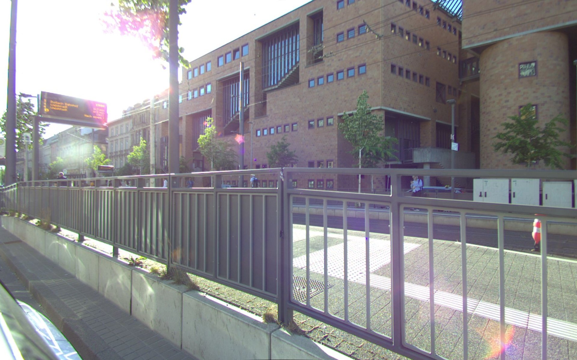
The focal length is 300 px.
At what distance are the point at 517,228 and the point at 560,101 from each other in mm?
20680

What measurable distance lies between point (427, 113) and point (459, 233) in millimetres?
27092

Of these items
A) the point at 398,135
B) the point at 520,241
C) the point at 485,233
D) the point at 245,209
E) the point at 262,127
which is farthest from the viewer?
the point at 262,127

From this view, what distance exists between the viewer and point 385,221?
37.1ft

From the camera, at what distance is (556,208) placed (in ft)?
34.2

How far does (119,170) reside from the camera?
56.9 metres

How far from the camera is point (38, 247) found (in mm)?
5946

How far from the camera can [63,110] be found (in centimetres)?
844

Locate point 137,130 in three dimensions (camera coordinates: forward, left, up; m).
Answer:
(59.40, 29.04, 9.46)

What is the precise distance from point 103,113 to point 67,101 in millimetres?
940

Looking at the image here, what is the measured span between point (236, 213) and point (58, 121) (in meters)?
8.24

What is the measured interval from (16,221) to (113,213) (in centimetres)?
618

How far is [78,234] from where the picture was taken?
523 centimetres

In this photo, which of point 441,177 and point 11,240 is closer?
point 11,240

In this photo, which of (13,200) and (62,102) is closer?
(62,102)

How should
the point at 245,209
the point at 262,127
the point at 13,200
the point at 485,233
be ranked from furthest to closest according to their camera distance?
the point at 262,127 → the point at 245,209 → the point at 13,200 → the point at 485,233

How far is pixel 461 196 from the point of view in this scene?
12.6 metres

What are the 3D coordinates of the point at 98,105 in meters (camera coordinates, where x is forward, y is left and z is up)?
(9.09, 5.64, 2.17)

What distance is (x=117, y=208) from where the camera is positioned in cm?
371

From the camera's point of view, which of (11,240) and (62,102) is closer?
(11,240)

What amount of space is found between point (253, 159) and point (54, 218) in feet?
108

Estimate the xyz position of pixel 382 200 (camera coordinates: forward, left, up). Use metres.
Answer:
(14.73, -4.84, -1.05)

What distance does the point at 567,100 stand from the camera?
22772 millimetres
